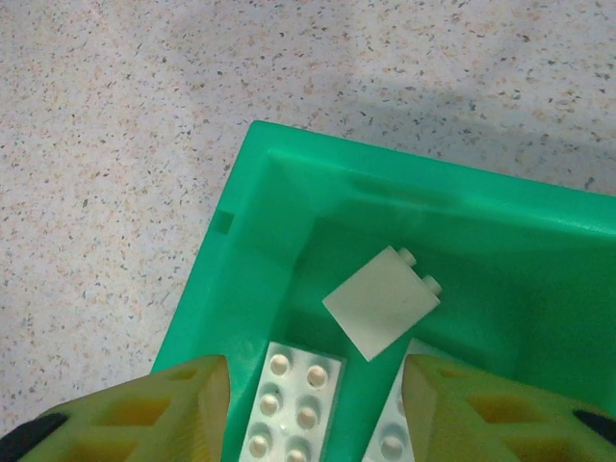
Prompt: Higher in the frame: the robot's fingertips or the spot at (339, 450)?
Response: the robot's fingertips

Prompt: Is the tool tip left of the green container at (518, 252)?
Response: yes

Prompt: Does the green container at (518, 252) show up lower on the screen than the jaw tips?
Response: no

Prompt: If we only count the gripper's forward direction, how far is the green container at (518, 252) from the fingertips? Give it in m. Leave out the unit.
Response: 0.044

